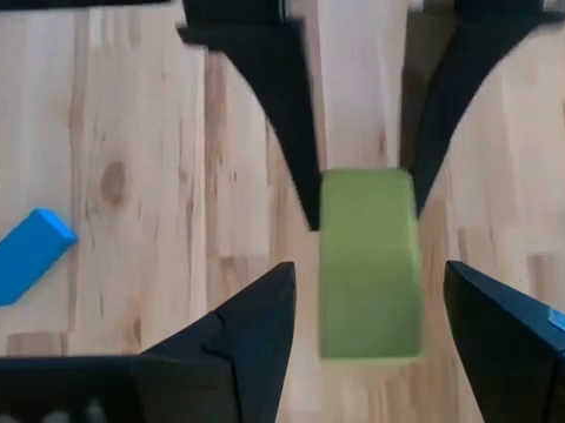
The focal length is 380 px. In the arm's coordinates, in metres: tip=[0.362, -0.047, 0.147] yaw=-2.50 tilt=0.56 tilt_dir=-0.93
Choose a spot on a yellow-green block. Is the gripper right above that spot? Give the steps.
Yellow-green block: at (371, 288)
Where the gripper would land: (373, 277)
Error right in the image: about 0.000 m
Error up in the image: about -0.004 m
Image right, in the arm's axes = (cos(yaw), sin(yaw)) = (cos(-2.50), sin(-2.50)) = (-0.801, -0.598)
Image up, in the arm's axes = (-sin(yaw), cos(yaw)) = (0.598, -0.801)
Move = error right * image right + error up * image up = 0.000 * (-0.801, -0.598) + (-0.004) * (0.598, -0.801) = (-0.002, 0.003) m
Goal = tip + move = (0.362, -0.047) + (-0.002, 0.003) = (0.360, -0.044) m
Distance to move = sqrt((-0.002)^2 + 0.003^2) = 0.004 m
Lined up (within 0.02 m)? 0.004 < 0.02, so yes
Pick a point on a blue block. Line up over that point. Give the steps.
Blue block: at (41, 239)
Where the gripper would land: (373, 277)
Error right in the image: about -0.207 m
Error up in the image: about 0.029 m
Image right, in the arm's axes = (cos(yaw), sin(yaw)) = (cos(-2.50), sin(-2.50)) = (-0.801, -0.598)
Image up, in the arm's axes = (-sin(yaw), cos(yaw)) = (0.598, -0.801)
Move = error right * image right + error up * image up = -0.207 * (-0.801, -0.598) + 0.029 * (0.598, -0.801) = (0.183, 0.101) m
Goal = tip + move = (0.362, -0.047) + (0.183, 0.101) = (0.545, 0.054) m
Distance to move = sqrt(0.183^2 + 0.101^2) = 0.209 m
Lined up before the move (within 0.02 m)? 0.209 >= 0.02, so no
